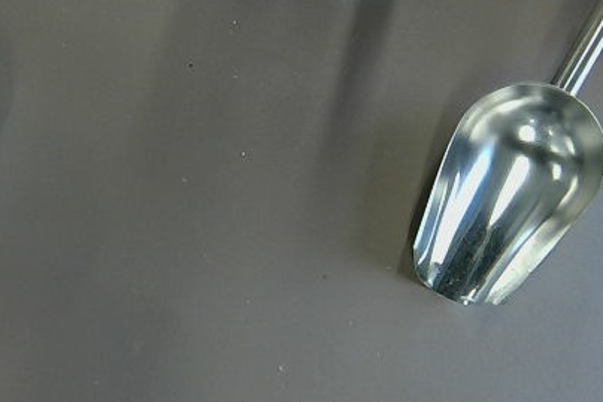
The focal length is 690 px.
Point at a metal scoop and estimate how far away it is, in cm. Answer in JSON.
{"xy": [520, 174], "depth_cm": 44.6}
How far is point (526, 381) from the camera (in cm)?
44.7
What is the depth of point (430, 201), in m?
0.43
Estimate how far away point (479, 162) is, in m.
0.45
